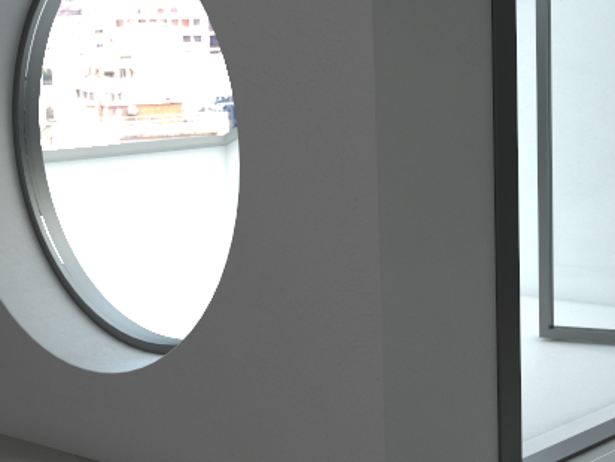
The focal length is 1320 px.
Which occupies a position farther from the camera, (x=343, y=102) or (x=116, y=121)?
(x=116, y=121)

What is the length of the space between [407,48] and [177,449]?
4.81 feet

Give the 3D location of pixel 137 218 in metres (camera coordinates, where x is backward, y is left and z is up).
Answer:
(-22.99, 2.91, 0.22)

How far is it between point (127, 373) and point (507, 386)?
1204mm

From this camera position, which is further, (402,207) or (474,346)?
(474,346)

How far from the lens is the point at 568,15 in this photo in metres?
26.7

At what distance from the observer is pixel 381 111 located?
11.1 ft

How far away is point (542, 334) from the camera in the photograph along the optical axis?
19.2 ft

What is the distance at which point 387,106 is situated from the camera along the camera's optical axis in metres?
3.41

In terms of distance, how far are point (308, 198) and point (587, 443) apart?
54.8 inches

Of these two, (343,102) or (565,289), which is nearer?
(343,102)

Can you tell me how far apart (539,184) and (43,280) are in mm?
2228

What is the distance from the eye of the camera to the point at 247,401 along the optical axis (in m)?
3.84

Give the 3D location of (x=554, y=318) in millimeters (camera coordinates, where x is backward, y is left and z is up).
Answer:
(-26503, -5013, -1767)

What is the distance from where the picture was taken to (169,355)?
13.3ft

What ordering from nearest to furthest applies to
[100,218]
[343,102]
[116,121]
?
[343,102], [100,218], [116,121]

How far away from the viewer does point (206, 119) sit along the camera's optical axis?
3289 cm

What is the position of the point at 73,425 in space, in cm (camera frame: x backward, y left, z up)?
(-444, 77, -65)

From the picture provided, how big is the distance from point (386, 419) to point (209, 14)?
4.07ft

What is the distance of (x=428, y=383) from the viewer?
11.9 ft

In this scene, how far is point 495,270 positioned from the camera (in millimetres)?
3813

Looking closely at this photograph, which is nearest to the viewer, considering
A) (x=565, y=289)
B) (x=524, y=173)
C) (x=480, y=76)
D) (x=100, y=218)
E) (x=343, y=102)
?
(x=343, y=102)

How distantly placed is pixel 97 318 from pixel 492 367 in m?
1.55
